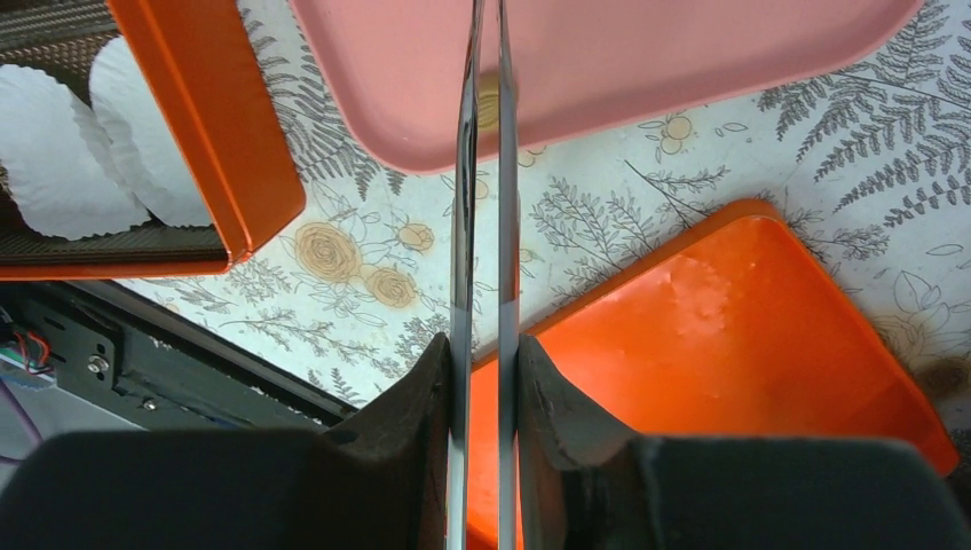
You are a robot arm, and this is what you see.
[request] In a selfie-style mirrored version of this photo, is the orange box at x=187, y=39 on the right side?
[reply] yes
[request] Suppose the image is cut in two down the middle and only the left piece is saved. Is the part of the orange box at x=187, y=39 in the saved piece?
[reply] yes
